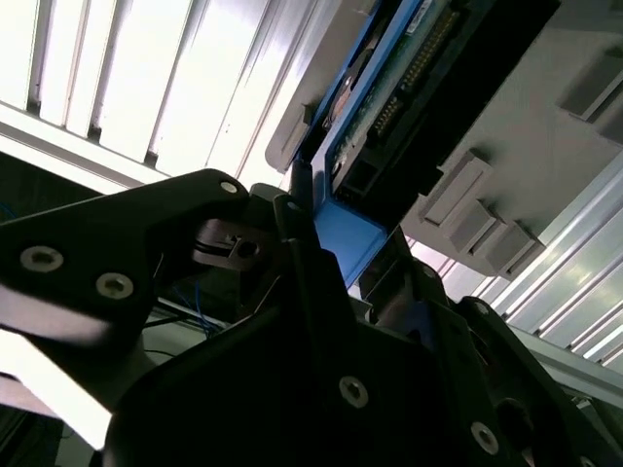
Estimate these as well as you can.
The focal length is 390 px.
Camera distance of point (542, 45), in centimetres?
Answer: 22.3
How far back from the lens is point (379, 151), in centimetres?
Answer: 10.7
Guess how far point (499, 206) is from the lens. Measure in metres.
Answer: 0.275
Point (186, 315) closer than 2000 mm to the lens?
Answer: Yes.
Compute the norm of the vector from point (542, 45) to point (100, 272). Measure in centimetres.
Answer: 26.0
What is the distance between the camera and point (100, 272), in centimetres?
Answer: 6.6
